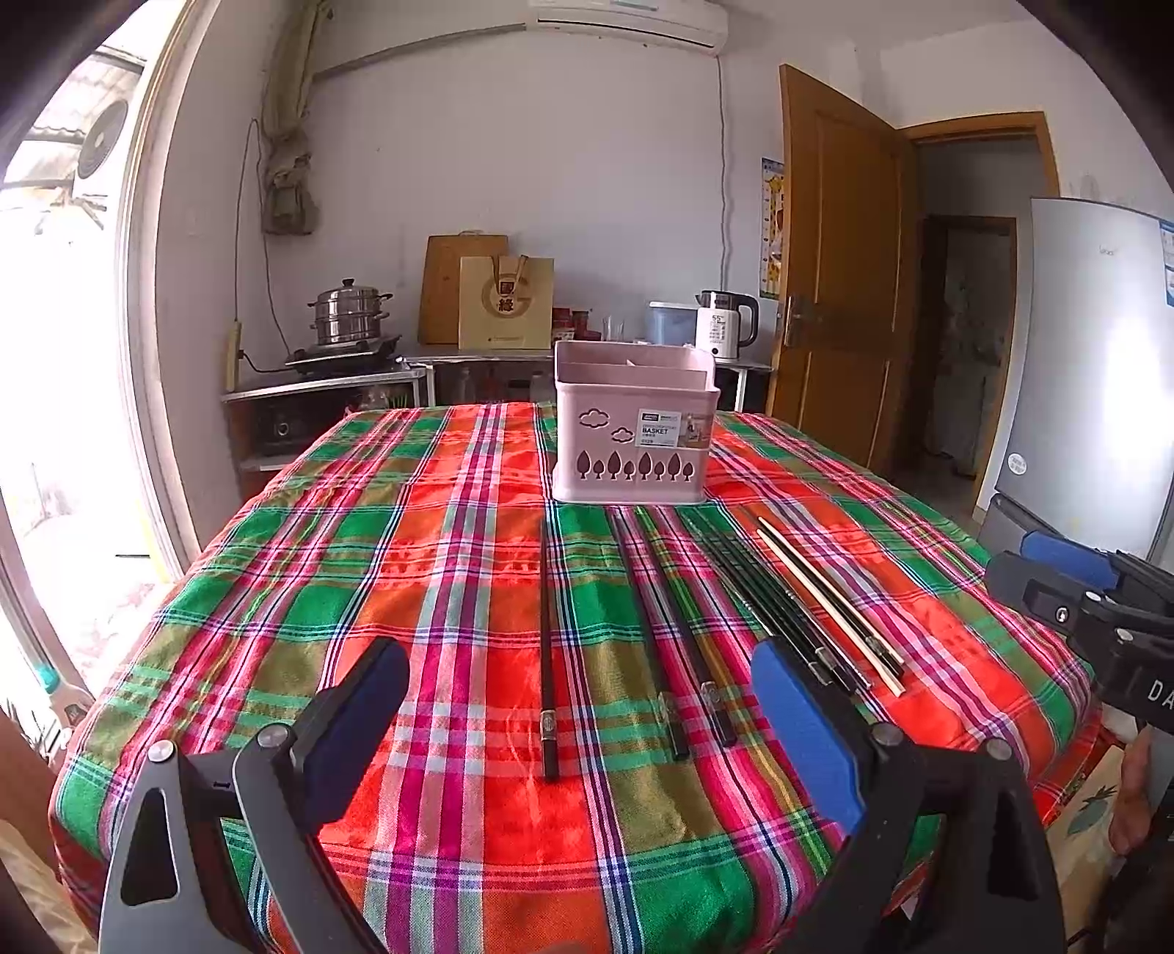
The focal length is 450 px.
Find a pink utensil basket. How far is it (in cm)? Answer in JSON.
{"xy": [635, 423], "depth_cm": 39.2}
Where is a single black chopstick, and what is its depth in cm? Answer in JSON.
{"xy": [547, 646], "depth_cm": 24.6}
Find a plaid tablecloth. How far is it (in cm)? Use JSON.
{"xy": [412, 558], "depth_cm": 32.0}
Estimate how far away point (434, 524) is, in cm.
36.3
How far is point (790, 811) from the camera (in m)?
0.15
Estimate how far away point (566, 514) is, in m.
0.39
